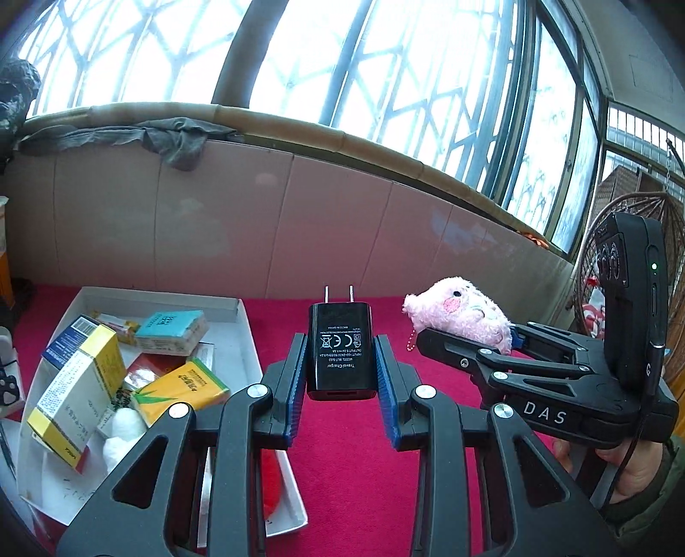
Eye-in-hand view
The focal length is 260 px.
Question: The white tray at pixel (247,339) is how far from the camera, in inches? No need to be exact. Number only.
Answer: 12

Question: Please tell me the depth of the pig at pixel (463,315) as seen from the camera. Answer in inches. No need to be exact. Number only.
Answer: 6

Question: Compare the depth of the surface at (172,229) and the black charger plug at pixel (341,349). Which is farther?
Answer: surface at (172,229)

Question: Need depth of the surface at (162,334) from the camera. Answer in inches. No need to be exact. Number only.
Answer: 8

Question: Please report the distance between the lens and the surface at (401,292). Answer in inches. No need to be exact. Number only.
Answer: 25

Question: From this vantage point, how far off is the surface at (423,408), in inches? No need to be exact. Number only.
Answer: 3

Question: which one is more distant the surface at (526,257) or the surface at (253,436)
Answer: surface at (526,257)

